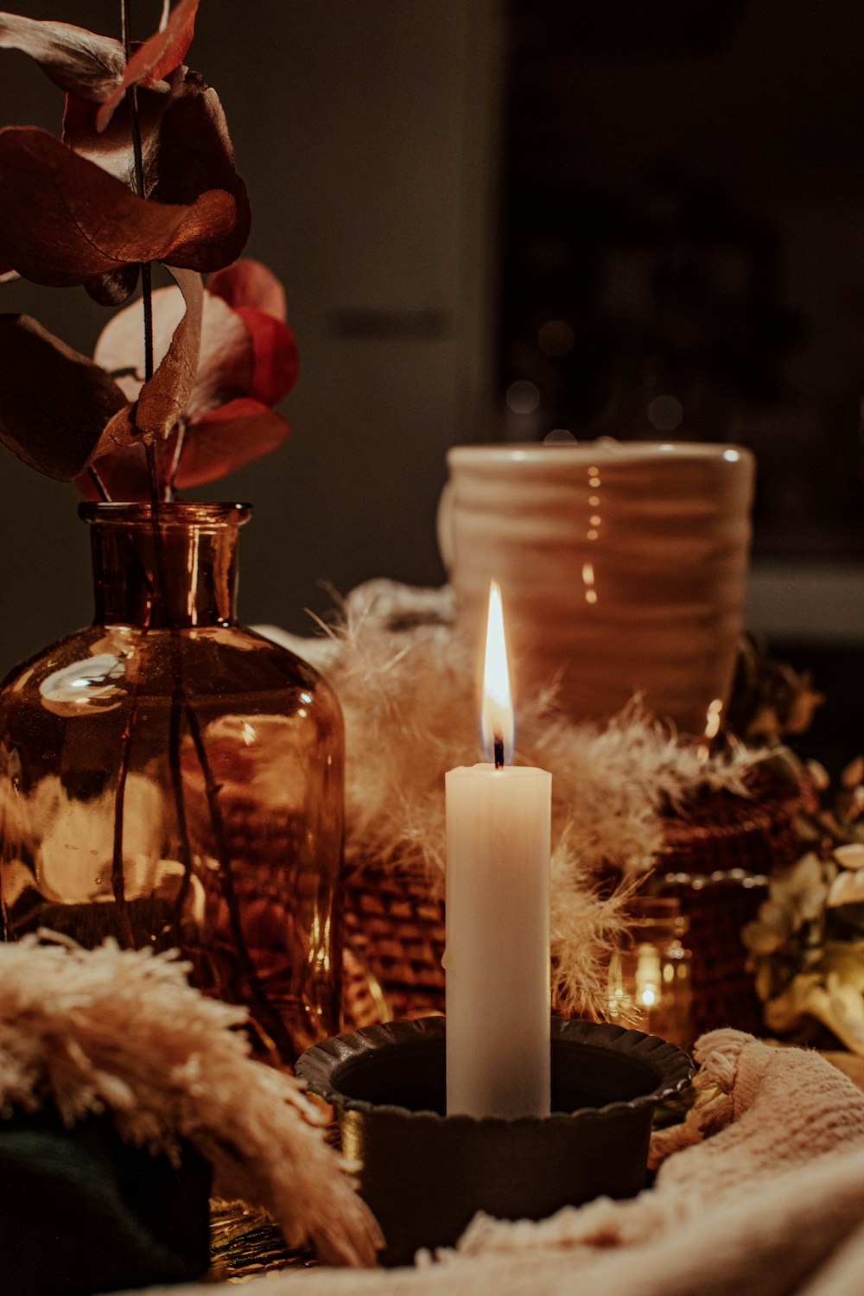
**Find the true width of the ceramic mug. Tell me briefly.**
Just about 8.9 cm.

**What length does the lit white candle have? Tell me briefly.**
10.9 cm end to end.

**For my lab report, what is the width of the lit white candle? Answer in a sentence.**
That'd be about 2.0 cm.

